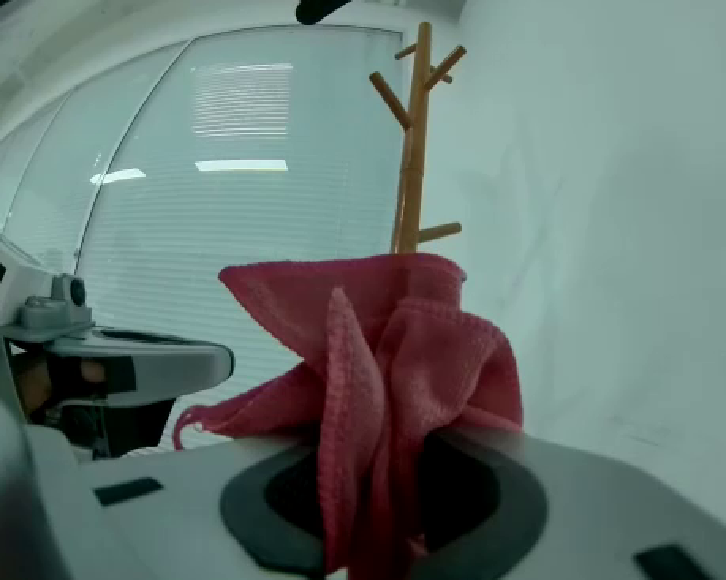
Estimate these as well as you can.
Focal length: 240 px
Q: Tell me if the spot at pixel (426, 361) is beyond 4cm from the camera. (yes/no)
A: yes
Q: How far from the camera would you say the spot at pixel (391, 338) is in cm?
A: Looks like 9.7cm.
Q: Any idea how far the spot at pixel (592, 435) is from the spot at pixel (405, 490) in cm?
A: Estimated: 39.2cm.
